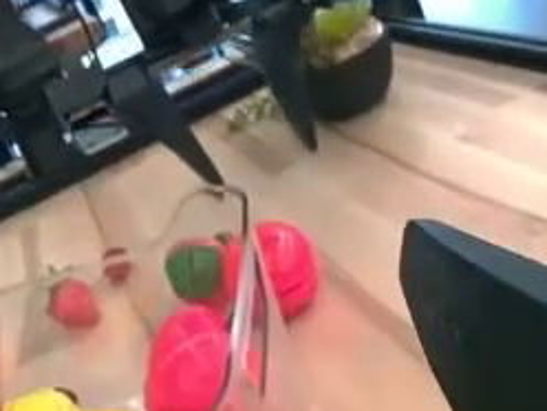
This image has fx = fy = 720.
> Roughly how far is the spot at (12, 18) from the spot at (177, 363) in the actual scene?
44.3 cm
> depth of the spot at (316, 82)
60.3 cm
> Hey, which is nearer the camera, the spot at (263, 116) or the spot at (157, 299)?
the spot at (157, 299)
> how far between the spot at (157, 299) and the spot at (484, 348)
39.4 cm
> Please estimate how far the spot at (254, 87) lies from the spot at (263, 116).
8.7 cm
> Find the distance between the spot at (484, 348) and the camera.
10.0 cm
